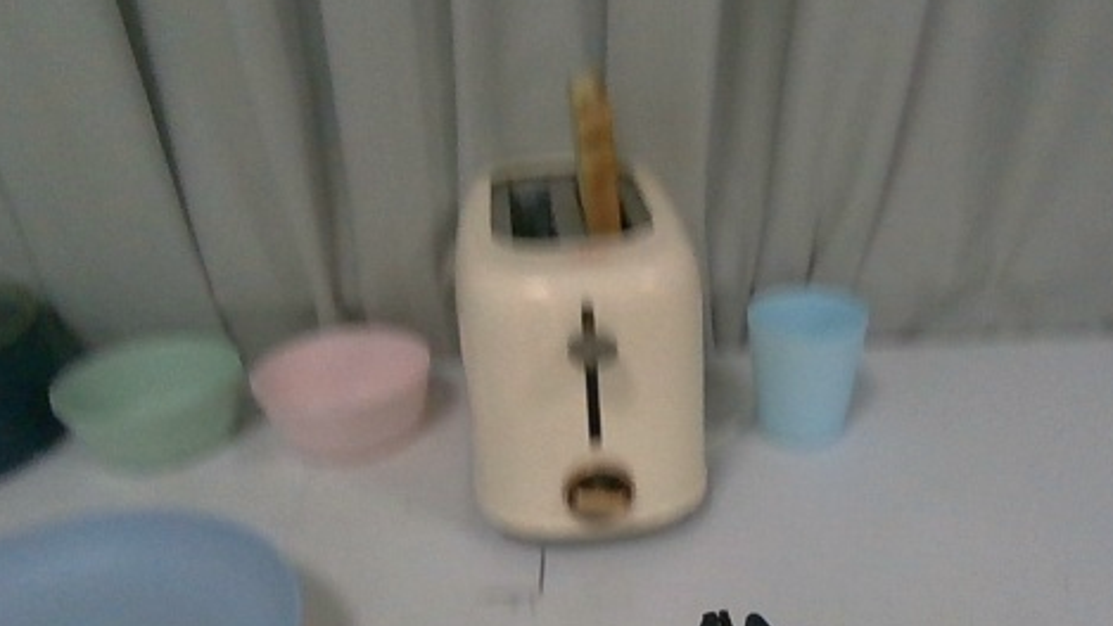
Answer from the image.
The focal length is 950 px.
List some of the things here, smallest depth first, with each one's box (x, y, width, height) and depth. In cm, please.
1. cream toaster: [456, 161, 251, 380], 44.3 cm
2. bread slice: [570, 71, 52, 166], 48.7 cm
3. light blue cup: [748, 285, 121, 163], 56.6 cm
4. green bowl: [50, 334, 194, 136], 67.5 cm
5. pink bowl: [249, 325, 181, 137], 67.9 cm

